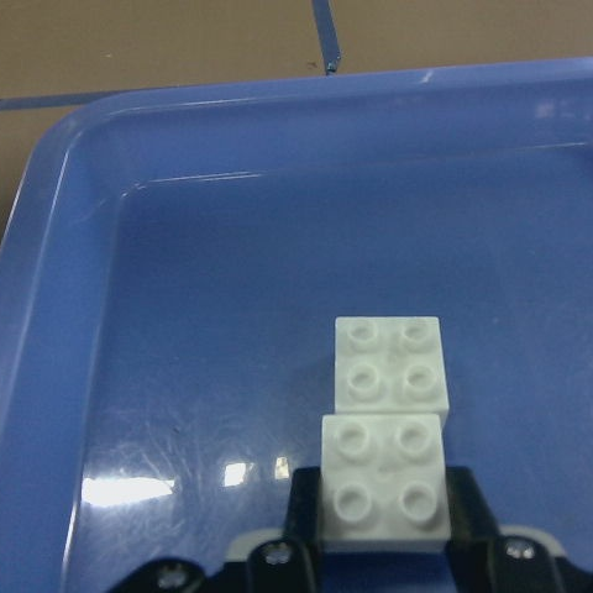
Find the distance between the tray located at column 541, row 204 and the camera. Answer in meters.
0.235 meters
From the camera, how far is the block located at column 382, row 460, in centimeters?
14.4 centimeters
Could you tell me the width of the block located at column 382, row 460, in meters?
0.031 meters
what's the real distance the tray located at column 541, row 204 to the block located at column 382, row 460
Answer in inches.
5.5 inches
